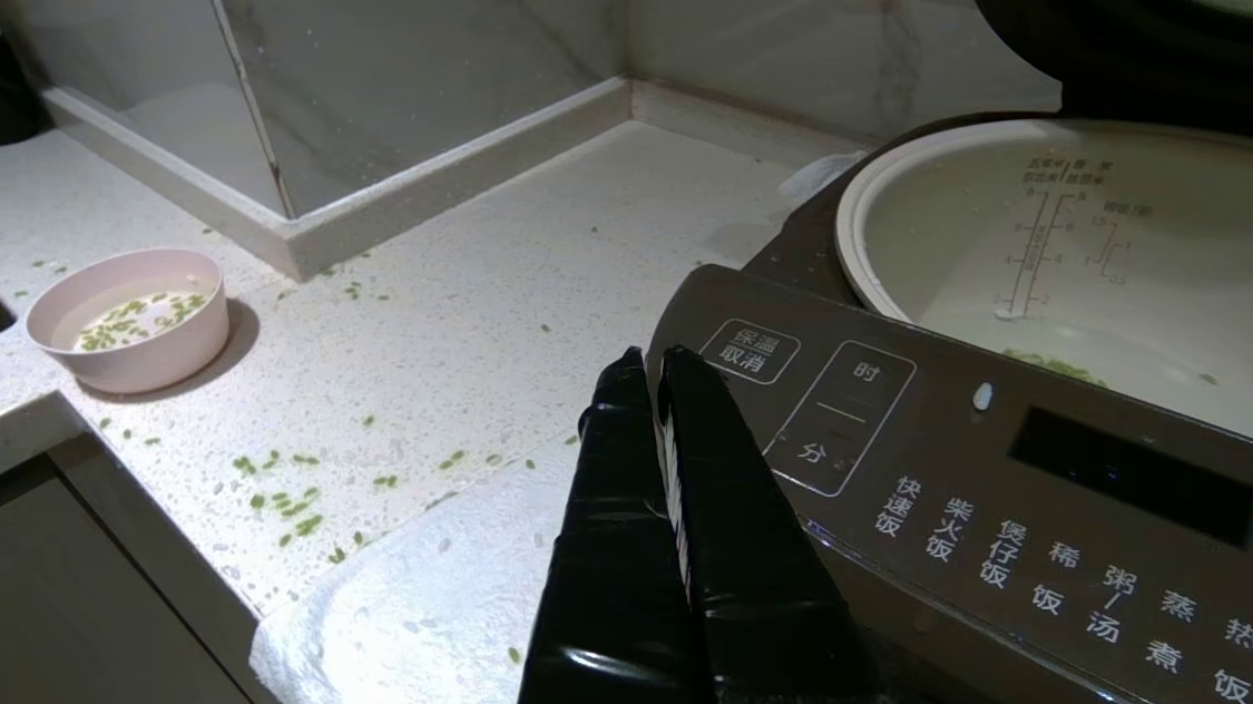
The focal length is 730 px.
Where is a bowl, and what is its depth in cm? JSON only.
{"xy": [127, 321], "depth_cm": 51.0}
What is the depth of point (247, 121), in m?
0.508
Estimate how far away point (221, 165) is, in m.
0.581
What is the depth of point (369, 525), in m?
0.394
